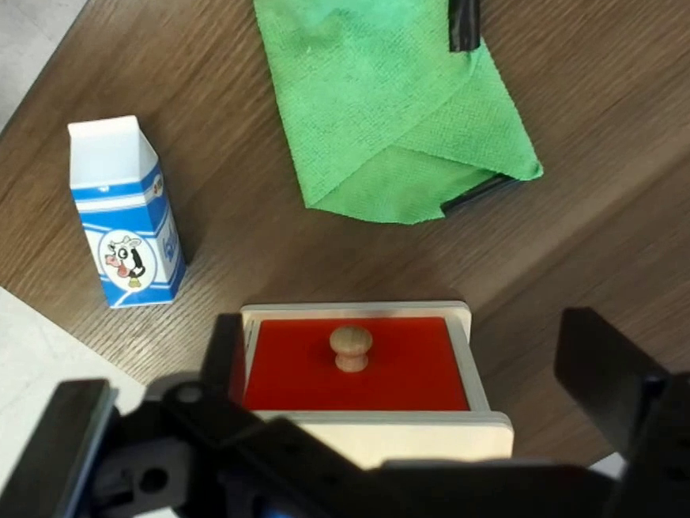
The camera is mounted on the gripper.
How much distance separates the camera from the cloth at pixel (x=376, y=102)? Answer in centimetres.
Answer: I'd say 30.6 centimetres.
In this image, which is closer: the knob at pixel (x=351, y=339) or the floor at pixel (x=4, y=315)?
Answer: The knob is closer to the camera.
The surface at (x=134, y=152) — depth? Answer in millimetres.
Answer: The camera is 300 millimetres from the surface at (x=134, y=152).
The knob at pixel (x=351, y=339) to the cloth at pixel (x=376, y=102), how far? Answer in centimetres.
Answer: Close to 12.7 centimetres.
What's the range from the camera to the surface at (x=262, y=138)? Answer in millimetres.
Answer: That's 327 millimetres.
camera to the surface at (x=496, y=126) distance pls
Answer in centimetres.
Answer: Estimated at 30.8 centimetres.
